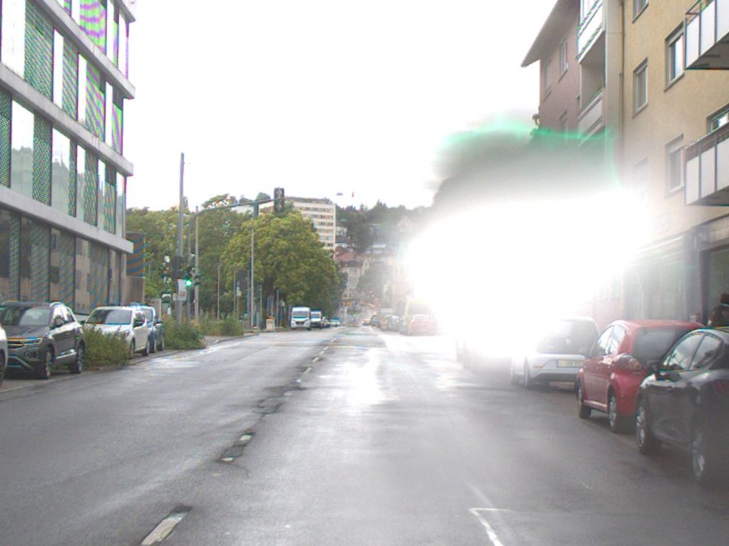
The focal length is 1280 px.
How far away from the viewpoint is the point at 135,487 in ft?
36.4

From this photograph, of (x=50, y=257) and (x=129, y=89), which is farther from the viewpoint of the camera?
(x=129, y=89)

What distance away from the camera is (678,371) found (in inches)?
544

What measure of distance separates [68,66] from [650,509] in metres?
43.0

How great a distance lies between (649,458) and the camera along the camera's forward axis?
46.5ft

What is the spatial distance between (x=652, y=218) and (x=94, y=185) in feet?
91.0

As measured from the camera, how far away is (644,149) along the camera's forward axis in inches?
1415

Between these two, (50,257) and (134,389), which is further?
(50,257)

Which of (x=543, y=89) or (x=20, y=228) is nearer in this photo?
(x=20, y=228)

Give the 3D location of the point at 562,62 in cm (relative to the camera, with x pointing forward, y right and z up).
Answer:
(5203, 803, 817)

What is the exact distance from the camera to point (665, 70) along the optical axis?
33.7 m

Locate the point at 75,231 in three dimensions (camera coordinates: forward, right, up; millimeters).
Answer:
(49813, -11172, 1530)

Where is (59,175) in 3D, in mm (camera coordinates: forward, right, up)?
(48526, -11464, 3511)

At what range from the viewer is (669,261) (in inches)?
1275

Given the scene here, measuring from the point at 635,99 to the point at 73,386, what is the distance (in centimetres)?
1938

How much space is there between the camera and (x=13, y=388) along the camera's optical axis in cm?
2478

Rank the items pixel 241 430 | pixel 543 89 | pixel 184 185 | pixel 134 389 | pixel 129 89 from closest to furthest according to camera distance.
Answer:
pixel 241 430
pixel 134 389
pixel 543 89
pixel 129 89
pixel 184 185

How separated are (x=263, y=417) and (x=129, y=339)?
20.2 metres

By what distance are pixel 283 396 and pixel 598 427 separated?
6790mm

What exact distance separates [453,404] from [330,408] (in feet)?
8.22

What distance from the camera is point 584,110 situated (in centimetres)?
4365

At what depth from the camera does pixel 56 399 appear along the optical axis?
72.4 ft

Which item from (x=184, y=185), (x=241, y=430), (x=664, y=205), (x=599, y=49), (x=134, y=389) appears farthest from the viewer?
(x=184, y=185)
